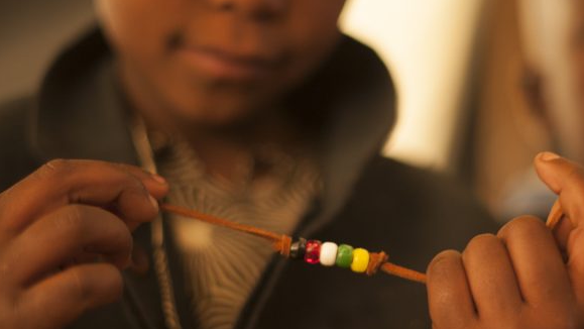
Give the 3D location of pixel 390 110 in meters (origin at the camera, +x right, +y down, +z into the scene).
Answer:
(0.07, -0.04, 0.63)

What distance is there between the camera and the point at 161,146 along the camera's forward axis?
2.12 feet

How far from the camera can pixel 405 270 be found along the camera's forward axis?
0.48 meters

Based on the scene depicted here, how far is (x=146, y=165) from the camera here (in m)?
0.62

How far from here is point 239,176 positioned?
26.5 inches

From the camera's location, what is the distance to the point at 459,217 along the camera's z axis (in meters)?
0.65

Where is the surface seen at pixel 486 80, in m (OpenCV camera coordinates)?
(0.22, -0.10, 1.10)

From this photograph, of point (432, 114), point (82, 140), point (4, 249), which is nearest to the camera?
point (4, 249)

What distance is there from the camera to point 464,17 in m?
1.07

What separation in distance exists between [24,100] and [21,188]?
19 cm

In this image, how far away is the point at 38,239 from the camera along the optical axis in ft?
1.42

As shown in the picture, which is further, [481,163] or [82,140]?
[481,163]

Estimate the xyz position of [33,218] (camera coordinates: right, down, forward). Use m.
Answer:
(-0.12, 0.02, 0.45)

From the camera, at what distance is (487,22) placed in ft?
3.64

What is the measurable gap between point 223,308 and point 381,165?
157mm

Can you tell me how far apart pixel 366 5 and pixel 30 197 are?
554 mm

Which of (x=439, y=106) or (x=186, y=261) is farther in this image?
(x=439, y=106)

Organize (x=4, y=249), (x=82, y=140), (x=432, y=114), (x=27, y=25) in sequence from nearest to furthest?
(x=4, y=249) < (x=82, y=140) < (x=27, y=25) < (x=432, y=114)

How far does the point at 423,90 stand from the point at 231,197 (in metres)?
0.42

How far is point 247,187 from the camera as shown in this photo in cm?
67

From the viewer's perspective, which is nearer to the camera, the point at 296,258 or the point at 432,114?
the point at 296,258

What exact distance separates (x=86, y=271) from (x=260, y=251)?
0.65 feet

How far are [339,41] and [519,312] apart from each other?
0.30 metres
